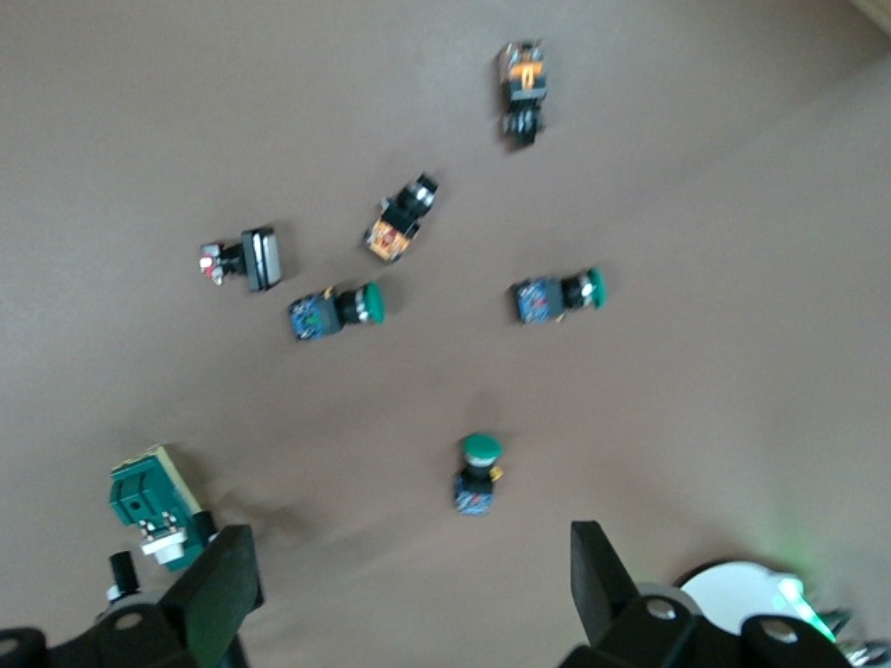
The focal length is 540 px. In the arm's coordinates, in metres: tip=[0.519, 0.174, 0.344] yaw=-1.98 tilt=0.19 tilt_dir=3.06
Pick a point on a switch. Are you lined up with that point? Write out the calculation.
Switch: pixel (146, 493)
Going straight down, the gripper lands at: (409, 291)
Error right in the picture ≈ -0.241 m
Error up in the picture ≈ -0.168 m
Picture right, in the arm's axes = (cos(yaw), sin(yaw)) = (cos(-1.98), sin(-1.98)) = (-0.398, -0.917)
Picture up, in the arm's axes = (-sin(yaw), cos(yaw)) = (0.917, -0.398)
Move = error right × picture right + error up × picture up = -0.241 × (-0.398, -0.917) + (-0.168) × (0.917, -0.398) = (-0.058, 0.288) m
New position = tip + move = (0.519, 0.174) + (-0.058, 0.288) = (0.461, 0.462) m
Distance to move = √((-0.058)² + 0.288²) = 0.294 m
Lined up (within 0.02 m)? 0.294 ≥ 0.02, so no
